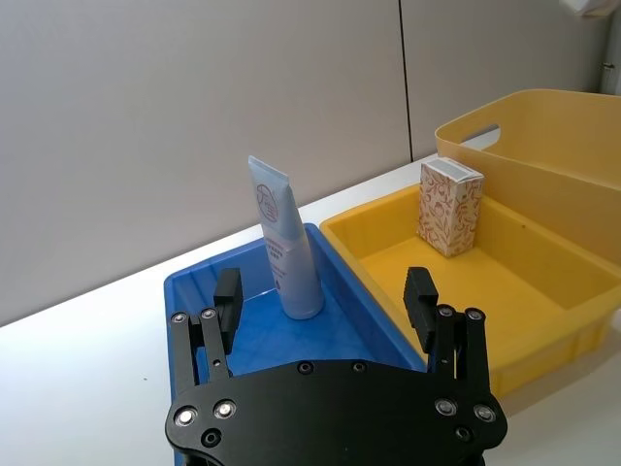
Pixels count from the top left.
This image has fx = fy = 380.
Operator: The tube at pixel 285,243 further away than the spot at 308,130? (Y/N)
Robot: N.
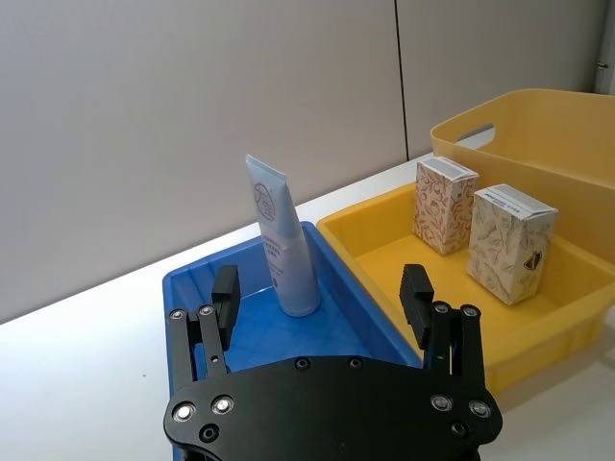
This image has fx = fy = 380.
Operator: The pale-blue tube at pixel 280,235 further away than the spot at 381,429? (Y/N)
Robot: Y.
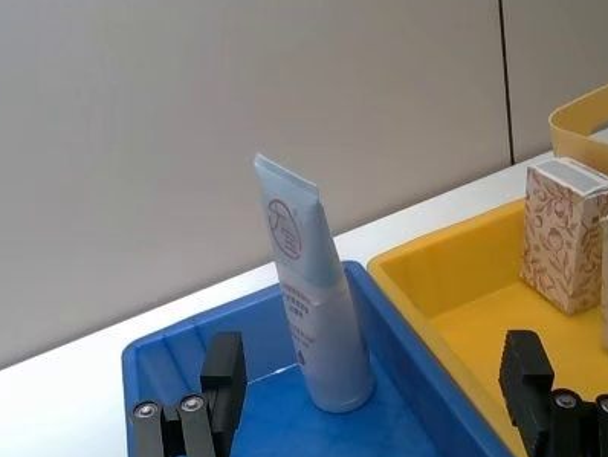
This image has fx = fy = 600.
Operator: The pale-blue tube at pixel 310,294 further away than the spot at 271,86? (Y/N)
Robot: N.
